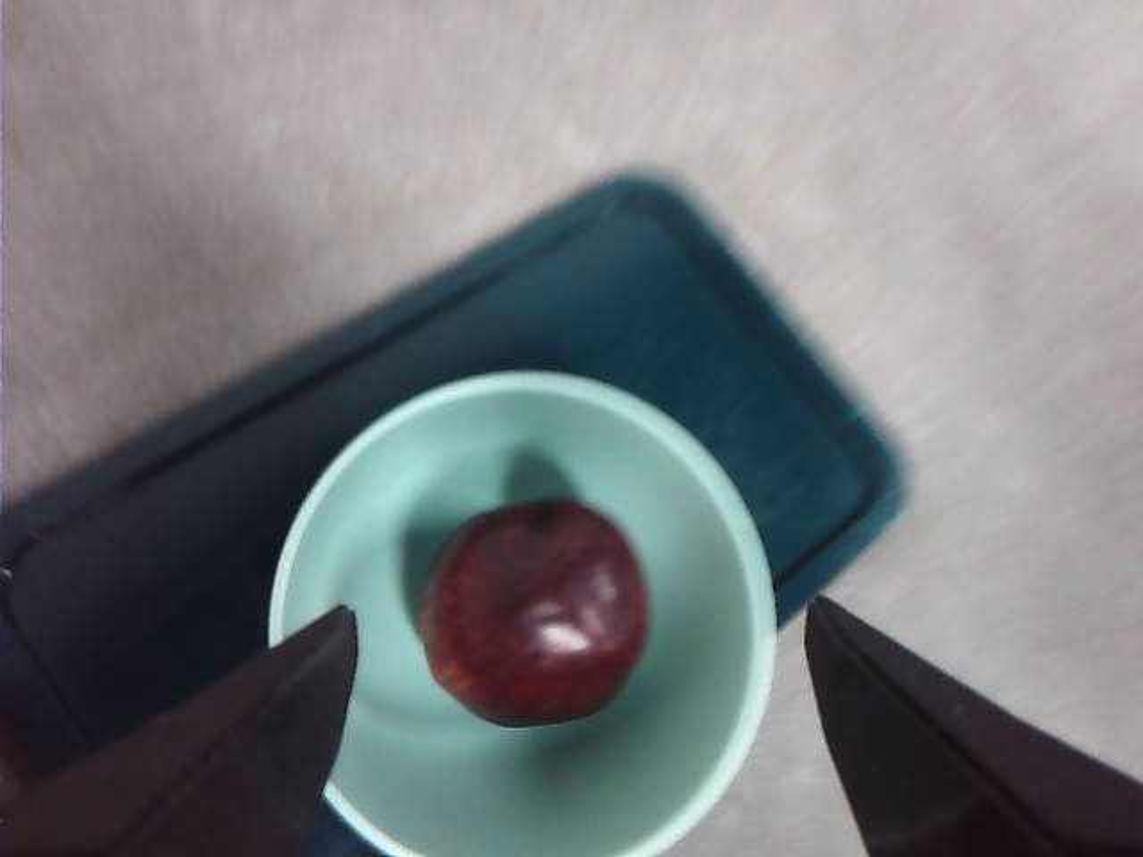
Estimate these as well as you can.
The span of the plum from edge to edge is 62 mm.
